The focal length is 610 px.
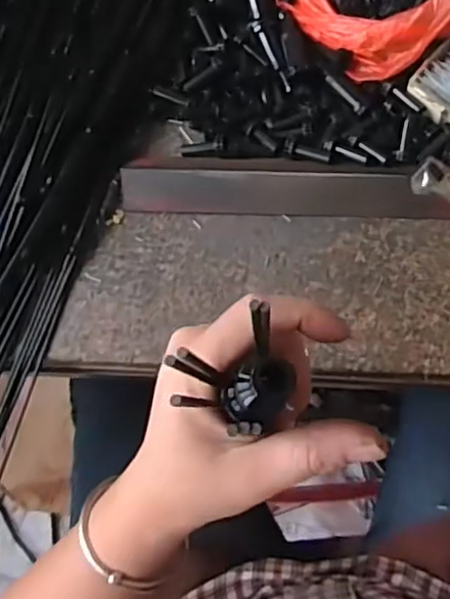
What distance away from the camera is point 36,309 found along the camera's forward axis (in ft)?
1.593

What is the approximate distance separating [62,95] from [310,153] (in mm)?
202

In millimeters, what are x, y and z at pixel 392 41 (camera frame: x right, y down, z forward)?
(128, -199, 425)

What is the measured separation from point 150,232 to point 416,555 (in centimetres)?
35.4

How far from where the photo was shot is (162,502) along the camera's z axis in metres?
0.282

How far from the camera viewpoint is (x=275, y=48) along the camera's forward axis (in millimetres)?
482

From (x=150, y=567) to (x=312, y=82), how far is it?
1.174 ft

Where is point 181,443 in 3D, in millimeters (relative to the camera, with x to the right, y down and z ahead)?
(-14, 53, 263)

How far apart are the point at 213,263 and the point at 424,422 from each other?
28.6cm

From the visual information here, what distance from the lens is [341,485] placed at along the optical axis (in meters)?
1.120

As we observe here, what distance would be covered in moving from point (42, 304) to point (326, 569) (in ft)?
1.035

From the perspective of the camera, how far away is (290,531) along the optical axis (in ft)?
3.736

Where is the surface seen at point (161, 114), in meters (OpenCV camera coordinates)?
(-0.053, -0.157, 0.504)

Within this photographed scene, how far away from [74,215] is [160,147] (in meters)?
0.086

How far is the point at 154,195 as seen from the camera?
0.488 m

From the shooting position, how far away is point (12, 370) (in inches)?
19.06

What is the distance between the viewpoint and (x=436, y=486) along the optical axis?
0.573 m

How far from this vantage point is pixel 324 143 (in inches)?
18.21
